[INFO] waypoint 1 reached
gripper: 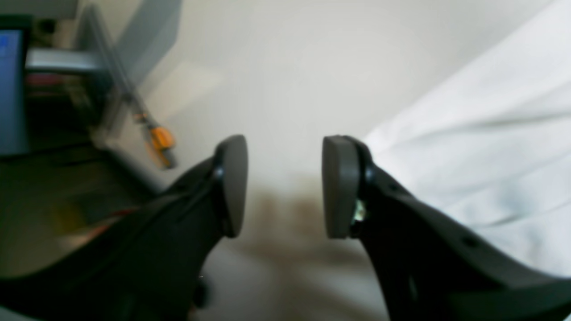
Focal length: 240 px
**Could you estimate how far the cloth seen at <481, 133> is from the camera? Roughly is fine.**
15 cm

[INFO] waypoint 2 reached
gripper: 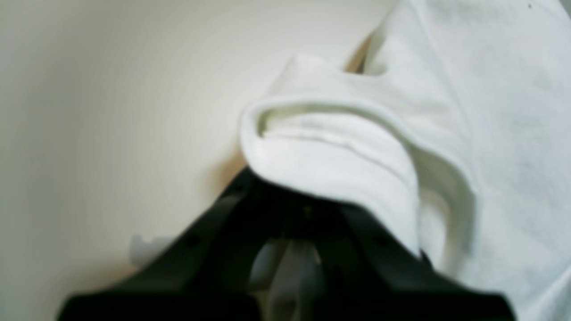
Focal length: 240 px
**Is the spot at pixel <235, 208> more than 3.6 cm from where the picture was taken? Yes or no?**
yes

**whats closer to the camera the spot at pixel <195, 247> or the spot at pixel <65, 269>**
the spot at pixel <195, 247>

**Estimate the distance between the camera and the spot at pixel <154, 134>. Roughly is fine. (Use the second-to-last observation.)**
45 cm

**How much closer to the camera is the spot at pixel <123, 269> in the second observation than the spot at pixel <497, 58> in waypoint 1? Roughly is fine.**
2 cm

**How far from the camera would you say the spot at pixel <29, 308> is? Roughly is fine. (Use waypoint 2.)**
11 cm

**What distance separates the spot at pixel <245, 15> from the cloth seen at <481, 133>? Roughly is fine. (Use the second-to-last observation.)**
23 cm

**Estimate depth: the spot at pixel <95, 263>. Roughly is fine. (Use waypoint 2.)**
11 cm

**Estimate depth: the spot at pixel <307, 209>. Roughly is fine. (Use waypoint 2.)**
10 cm

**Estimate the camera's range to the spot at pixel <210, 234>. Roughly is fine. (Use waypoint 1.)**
9 cm

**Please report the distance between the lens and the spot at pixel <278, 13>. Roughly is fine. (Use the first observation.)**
22 cm

